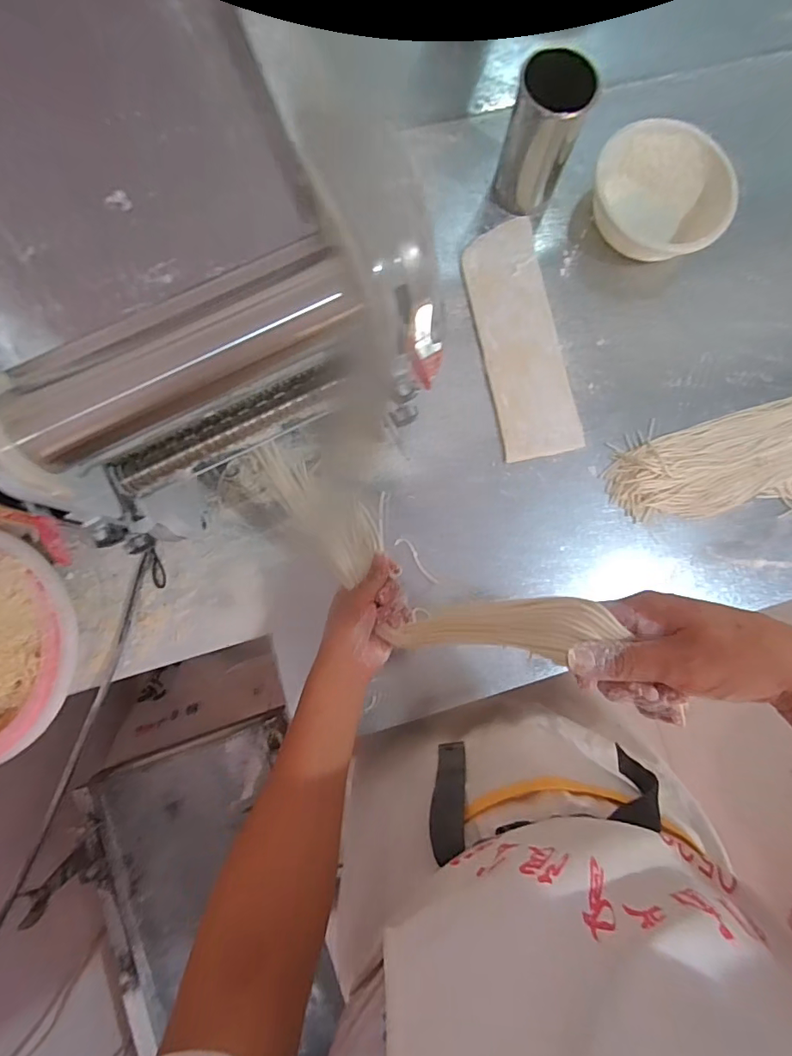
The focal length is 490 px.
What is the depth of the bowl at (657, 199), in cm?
69.3
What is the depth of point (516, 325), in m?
0.676
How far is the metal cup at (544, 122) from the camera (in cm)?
63.8
